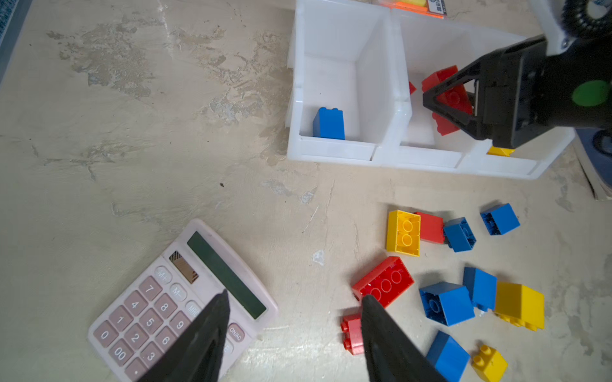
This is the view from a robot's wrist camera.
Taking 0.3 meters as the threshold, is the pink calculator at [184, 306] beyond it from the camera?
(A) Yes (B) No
B
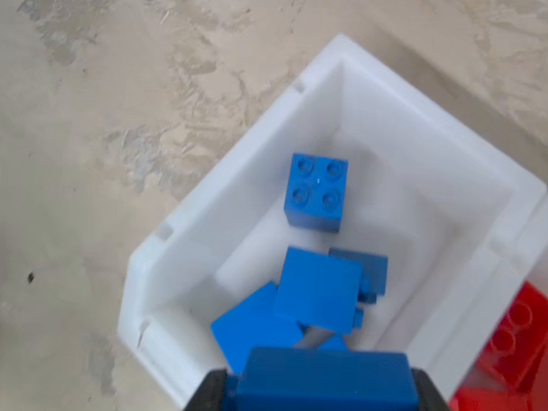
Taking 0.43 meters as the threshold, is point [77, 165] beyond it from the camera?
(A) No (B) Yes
A
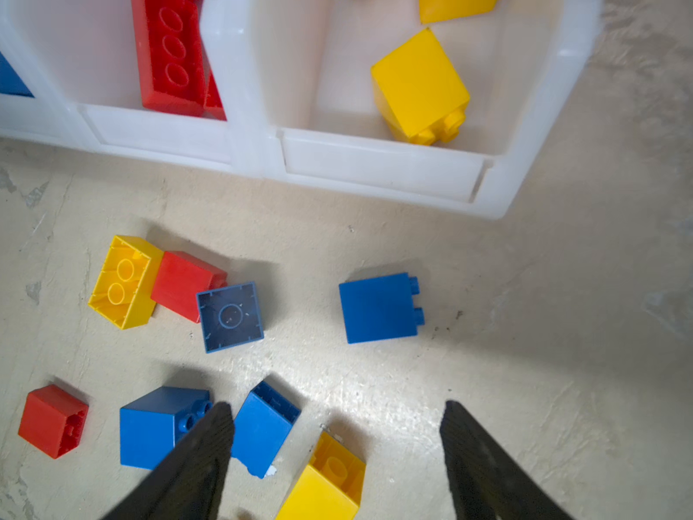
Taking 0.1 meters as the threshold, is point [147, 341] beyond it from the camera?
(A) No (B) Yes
B
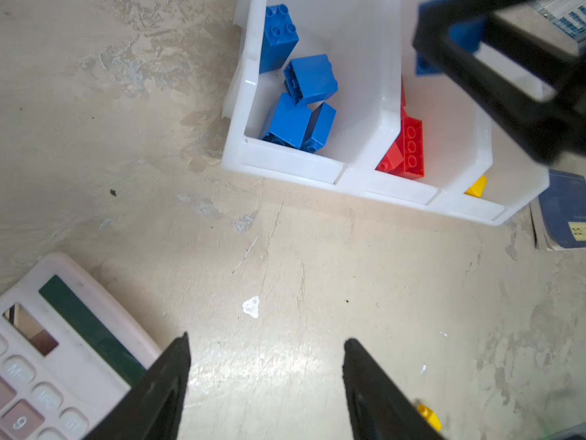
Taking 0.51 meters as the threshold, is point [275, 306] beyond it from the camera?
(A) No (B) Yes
A
